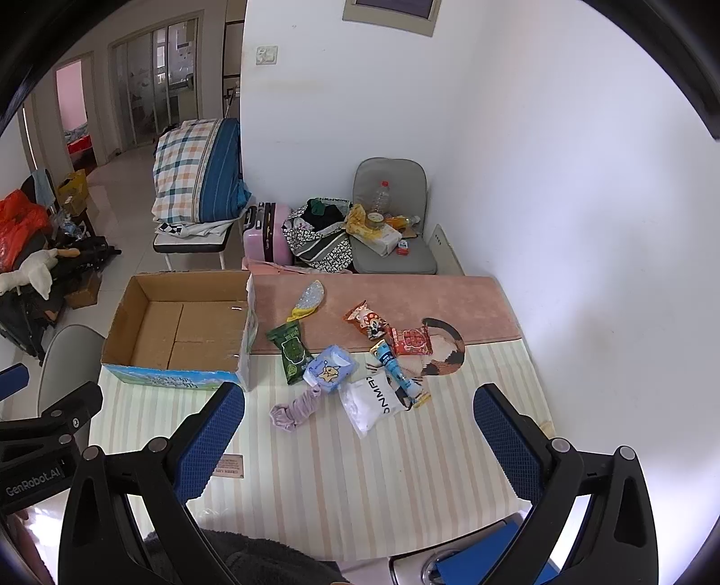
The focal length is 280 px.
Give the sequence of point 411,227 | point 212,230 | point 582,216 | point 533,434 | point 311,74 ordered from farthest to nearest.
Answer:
point 411,227, point 212,230, point 311,74, point 582,216, point 533,434

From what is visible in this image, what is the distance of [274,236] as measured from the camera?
115.3cm

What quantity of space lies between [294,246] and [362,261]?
0.315 m

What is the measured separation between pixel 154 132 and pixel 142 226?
2.605m

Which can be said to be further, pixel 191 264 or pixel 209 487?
pixel 191 264

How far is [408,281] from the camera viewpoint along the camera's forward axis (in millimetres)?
776

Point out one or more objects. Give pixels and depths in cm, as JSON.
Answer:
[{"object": "blue tube", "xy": [396, 374], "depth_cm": 57.9}, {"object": "orange snack bag", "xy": [365, 320], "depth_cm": 62.9}, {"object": "blue tissue pack", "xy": [331, 369], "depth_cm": 54.8}, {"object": "red packet", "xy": [410, 341], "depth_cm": 62.2}, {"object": "white pouch", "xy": [371, 401], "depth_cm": 50.0}, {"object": "purple scrunchie", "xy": [295, 410], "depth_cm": 47.9}]

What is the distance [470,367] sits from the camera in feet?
2.089

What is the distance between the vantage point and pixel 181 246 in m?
1.111

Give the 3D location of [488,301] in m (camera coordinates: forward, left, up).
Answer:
(0.786, -0.402, 0.012)

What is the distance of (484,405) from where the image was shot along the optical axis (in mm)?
100

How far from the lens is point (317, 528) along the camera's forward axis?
37.7cm

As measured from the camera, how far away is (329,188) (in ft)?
4.256

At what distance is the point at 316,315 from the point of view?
0.659 metres

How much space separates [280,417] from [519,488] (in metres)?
0.465

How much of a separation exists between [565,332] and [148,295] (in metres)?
1.076

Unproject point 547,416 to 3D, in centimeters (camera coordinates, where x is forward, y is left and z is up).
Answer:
(57.3, -51.3, -30.1)

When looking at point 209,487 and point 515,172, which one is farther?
point 515,172
